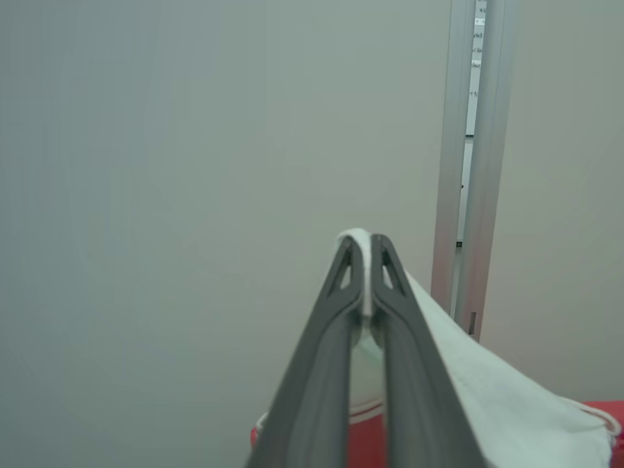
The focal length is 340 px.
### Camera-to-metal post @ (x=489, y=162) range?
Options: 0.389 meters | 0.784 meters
0.389 meters

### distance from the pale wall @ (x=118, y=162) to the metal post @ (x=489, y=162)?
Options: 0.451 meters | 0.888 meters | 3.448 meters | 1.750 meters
0.451 meters

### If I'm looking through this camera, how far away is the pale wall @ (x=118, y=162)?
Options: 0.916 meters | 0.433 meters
0.433 meters

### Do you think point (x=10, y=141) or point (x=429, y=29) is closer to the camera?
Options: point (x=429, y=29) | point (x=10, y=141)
point (x=429, y=29)

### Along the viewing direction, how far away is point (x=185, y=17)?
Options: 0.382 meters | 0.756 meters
0.382 meters

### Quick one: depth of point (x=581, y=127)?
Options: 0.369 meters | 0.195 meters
0.369 meters

